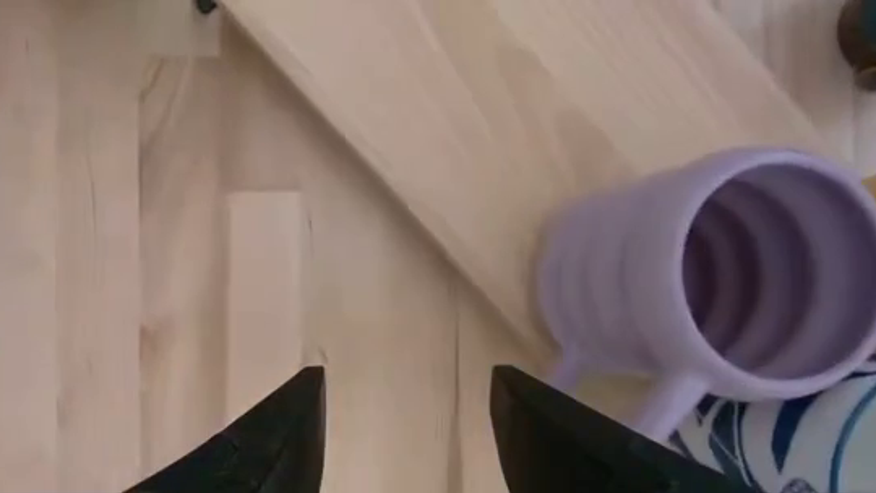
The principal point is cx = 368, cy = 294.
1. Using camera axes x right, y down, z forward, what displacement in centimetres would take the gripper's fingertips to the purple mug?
(14.9, -2.8, 13.0)
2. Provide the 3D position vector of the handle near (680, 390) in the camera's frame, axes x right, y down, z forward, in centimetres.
(10.5, 3.1, 17.3)
